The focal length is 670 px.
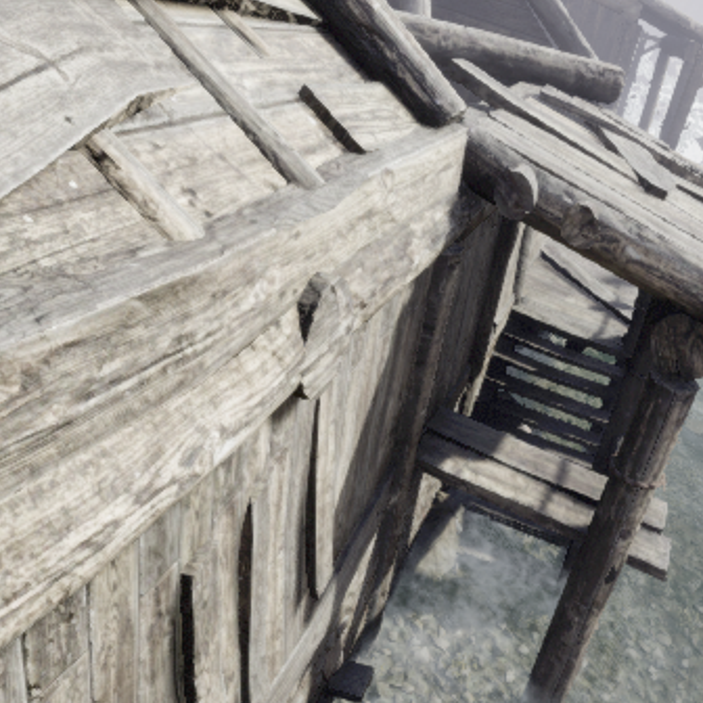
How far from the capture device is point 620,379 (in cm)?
938

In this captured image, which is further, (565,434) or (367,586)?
(565,434)

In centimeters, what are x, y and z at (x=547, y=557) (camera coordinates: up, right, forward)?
(-298, 282, 906)

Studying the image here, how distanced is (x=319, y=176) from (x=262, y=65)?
0.81m

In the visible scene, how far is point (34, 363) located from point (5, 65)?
98cm

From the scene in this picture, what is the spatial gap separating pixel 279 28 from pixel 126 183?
2118 millimetres

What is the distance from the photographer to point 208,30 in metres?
3.52

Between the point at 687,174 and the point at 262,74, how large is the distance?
5000 millimetres

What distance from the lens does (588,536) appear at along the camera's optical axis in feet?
18.9

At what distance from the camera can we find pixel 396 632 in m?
7.56

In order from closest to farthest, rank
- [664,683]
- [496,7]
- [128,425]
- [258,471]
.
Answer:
1. [128,425]
2. [258,471]
3. [664,683]
4. [496,7]

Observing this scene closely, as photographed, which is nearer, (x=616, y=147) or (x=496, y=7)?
(x=616, y=147)

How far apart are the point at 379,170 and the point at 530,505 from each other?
3.75 metres

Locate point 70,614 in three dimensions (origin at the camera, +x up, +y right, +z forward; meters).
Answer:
(-0.83, -0.85, 2.19)

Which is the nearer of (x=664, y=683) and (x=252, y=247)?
(x=252, y=247)

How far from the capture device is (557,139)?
18.6 ft

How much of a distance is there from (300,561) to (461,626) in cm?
456

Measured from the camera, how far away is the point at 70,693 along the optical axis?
7.58 ft

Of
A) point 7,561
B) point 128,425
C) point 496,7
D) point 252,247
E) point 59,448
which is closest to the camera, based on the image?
point 7,561

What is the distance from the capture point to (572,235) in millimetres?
4838

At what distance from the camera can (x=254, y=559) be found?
10.9 feet

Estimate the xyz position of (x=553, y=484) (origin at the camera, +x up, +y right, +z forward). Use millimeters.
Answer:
(-1336, 2028, 6355)

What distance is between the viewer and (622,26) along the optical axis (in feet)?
64.8
